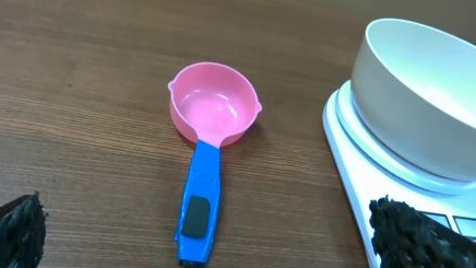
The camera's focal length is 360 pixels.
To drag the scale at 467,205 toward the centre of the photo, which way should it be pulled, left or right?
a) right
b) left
b)
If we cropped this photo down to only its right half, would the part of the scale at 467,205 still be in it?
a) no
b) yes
b)
